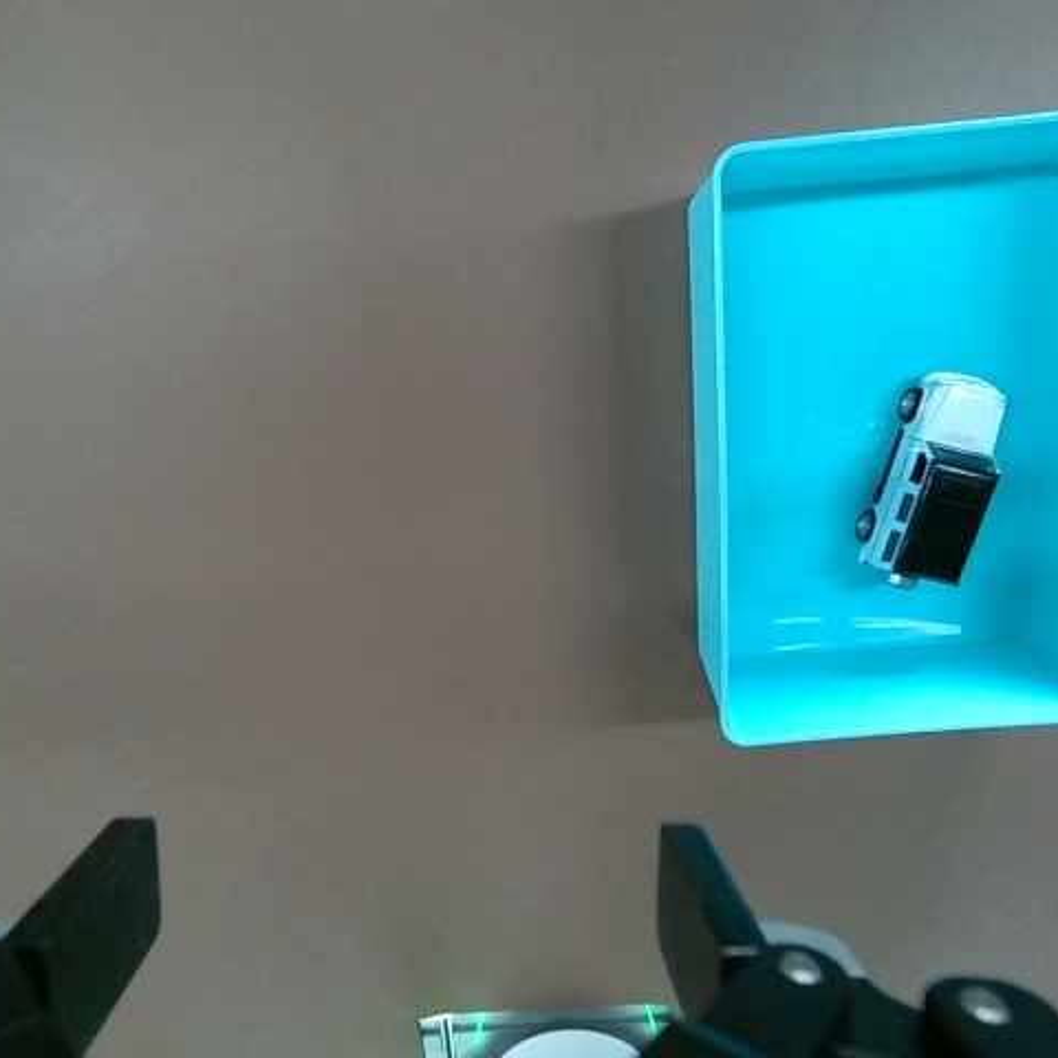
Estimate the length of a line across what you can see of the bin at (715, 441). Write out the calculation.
True size ≈ 31.7 cm
Opposite edges: (928, 126), (944, 730)
Size in pixels = √((944 - 928)² + (730 - 126)²) = 604 px
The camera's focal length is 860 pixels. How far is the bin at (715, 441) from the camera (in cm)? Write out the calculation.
Depth = focal length · true size / size in pixels = 860 · 31.7 / 604 = 45.1 cm
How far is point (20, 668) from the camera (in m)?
0.59
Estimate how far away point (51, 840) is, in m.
0.62
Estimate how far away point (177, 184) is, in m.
0.51
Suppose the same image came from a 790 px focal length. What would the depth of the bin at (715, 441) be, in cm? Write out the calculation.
Depth = focal length · true size / size in pixels = 790 · 31.7 / 604 = 41.5 cm
